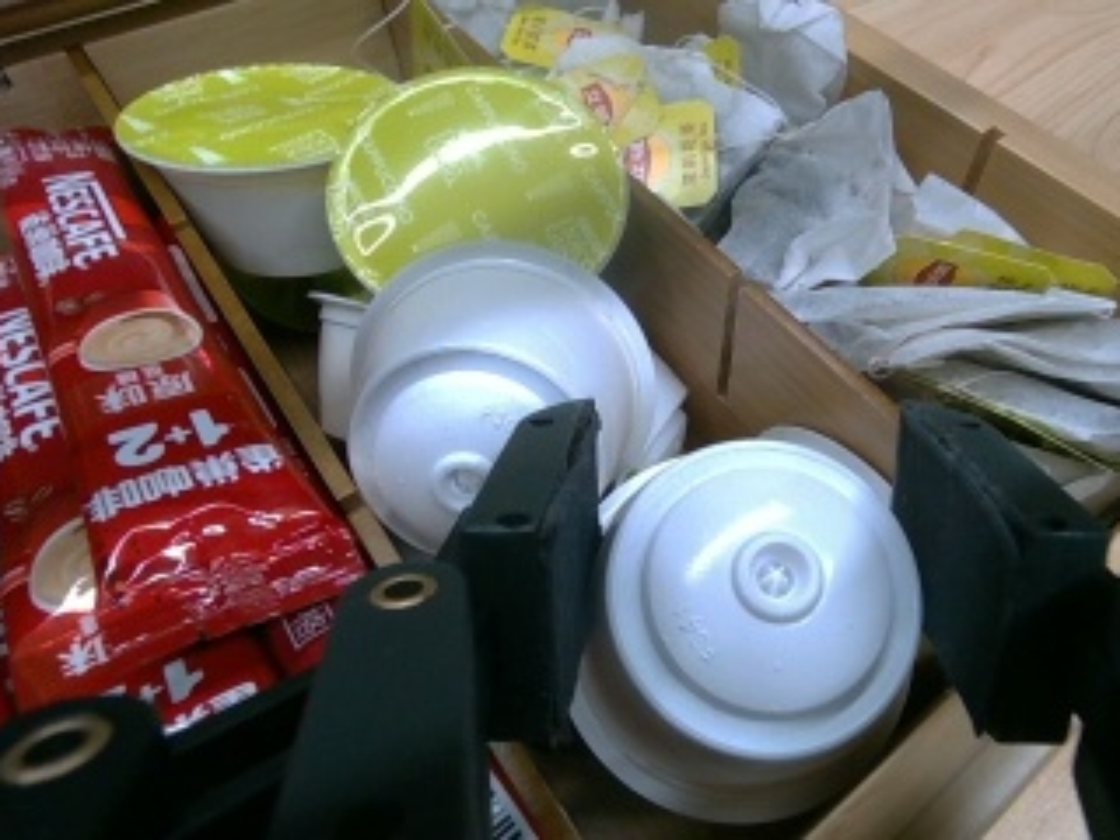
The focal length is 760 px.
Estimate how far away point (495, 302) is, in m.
0.114
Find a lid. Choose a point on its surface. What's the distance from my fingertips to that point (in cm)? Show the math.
Where the fingertips would meet: at (737, 471), depth ≈ 11.4 cm
Lid: at (477, 159), depth ≈ 13.7 cm
Ahead = object depth − fingertip depth = 13.7 − 11.4 = 2.3 cm
Right of the fingertips ≈ -4.5 cm
Down from the fingertips ≈ -5.5 cm
Distance = √(ahead² + right² + down²) = √(2.3² + (-4.5)² + (-5.5)²) = 7.5 cm
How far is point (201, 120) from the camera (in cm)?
14.4
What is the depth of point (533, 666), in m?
0.067
